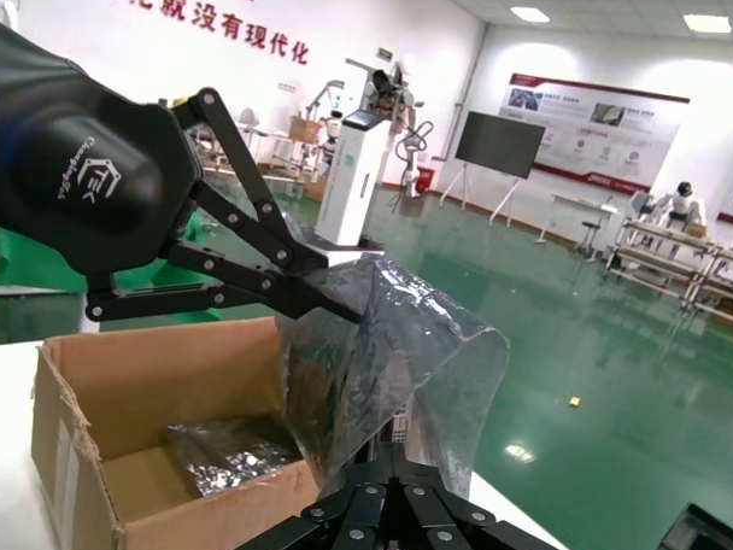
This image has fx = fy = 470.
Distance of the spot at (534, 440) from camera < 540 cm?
yes

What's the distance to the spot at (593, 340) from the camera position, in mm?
Estimated at 3667 mm.

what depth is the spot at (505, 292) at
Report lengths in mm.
About 4229 mm.

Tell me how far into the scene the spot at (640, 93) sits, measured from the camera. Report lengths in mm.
That's 6068 mm.

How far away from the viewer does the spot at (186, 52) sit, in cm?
About 555.7 cm from the camera.

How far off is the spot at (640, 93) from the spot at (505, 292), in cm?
The distance is about 384.6 cm.

